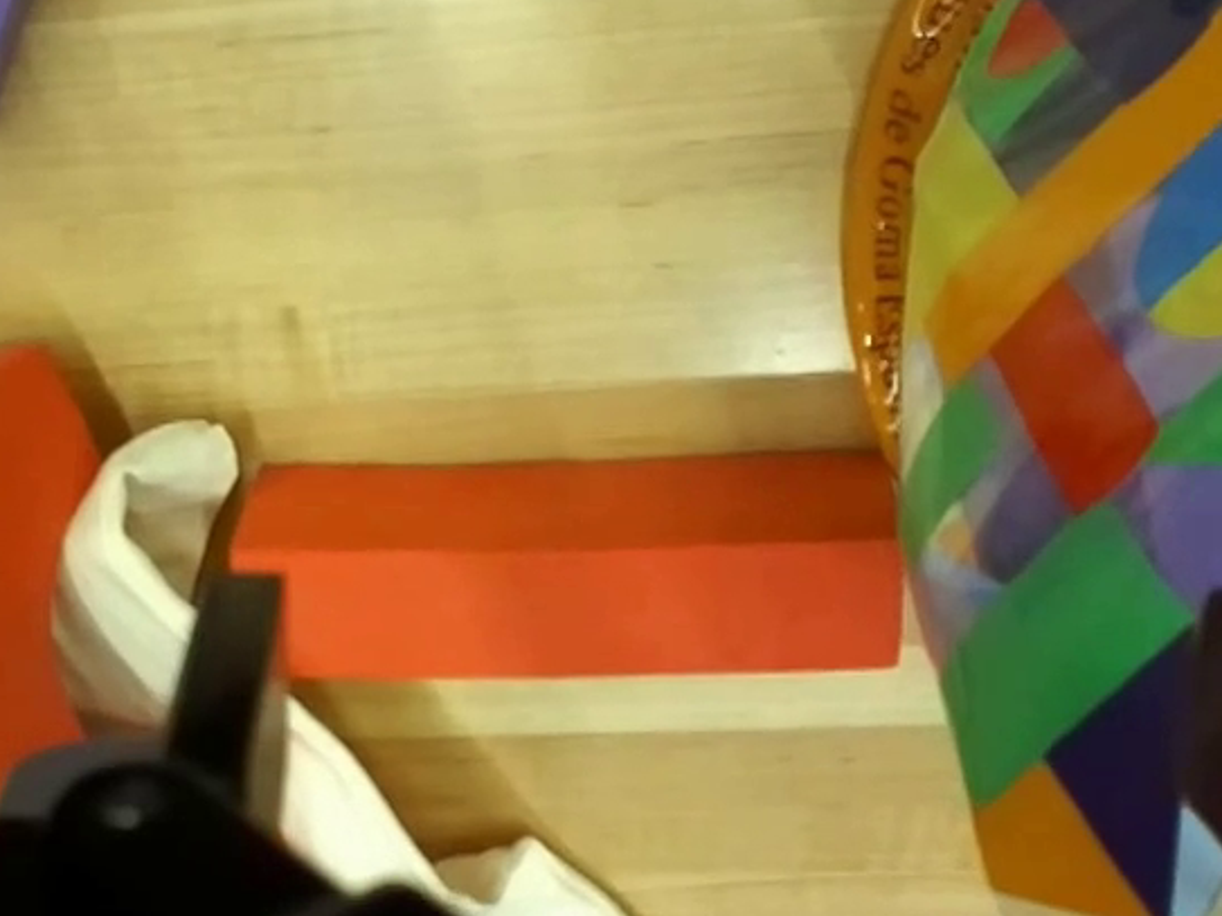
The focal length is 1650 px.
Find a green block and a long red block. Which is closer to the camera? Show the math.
Green block: at (1083, 615), depth: about 19.5 cm
Long red block: at (703, 566), depth: about 36.5 cm
Comparison: 19.5 < 36.5
Closer: green block
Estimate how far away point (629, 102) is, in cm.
34.7
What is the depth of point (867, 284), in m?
0.35
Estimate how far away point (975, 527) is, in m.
0.22
